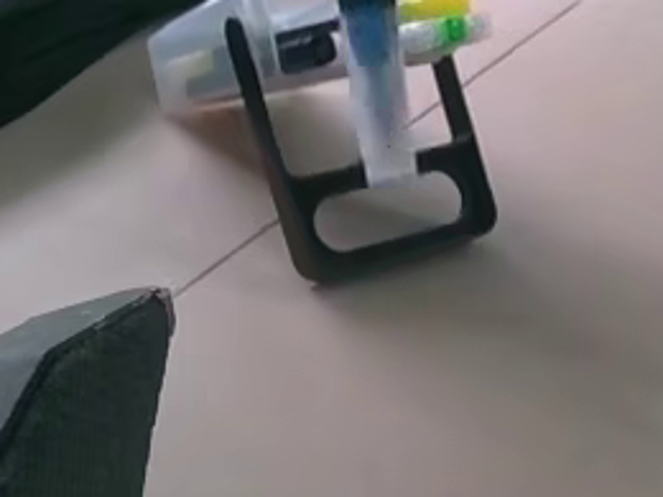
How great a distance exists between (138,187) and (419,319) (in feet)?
0.402

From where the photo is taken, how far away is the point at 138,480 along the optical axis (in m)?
0.089

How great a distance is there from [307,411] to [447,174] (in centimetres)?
11.2

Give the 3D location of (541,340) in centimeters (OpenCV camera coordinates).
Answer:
(6.7, 2.9, 31.3)

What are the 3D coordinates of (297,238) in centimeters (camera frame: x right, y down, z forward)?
(-1.0, -0.3, 32.9)

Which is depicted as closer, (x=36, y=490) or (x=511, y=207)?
(x=36, y=490)

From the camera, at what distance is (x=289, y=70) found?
1.041 ft

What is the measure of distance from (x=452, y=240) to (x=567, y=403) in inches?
3.28

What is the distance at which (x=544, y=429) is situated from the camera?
277 millimetres

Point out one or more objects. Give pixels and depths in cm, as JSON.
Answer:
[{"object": "pen holder", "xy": [309, 205], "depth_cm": 32.8}]

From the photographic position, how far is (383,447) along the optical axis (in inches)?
10.59

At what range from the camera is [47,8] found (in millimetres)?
408

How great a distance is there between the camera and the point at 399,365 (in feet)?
0.984

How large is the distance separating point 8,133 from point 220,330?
145mm

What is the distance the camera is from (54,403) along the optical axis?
0.074 m

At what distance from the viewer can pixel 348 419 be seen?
0.278m
